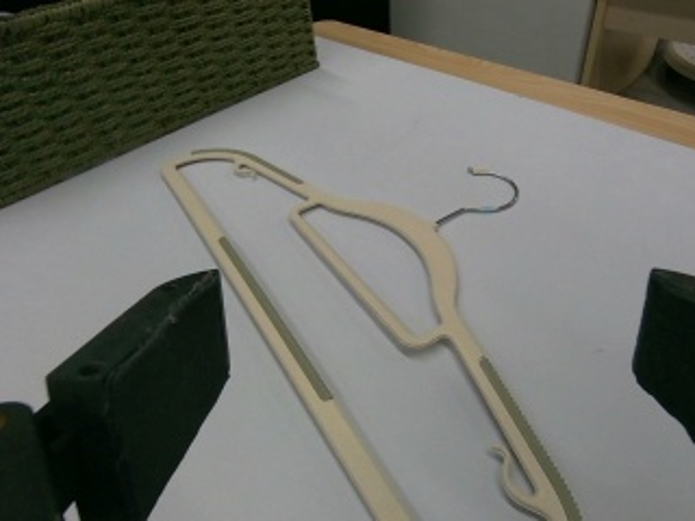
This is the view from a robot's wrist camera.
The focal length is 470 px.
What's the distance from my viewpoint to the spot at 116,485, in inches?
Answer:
2.6 inches
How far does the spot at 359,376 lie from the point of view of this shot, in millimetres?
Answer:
241 millimetres
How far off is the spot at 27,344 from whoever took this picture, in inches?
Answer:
11.3 inches
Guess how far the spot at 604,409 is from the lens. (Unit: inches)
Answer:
8.2 inches
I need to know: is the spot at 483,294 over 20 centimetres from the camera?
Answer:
yep
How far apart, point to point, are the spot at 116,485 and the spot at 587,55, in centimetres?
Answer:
160.3 centimetres
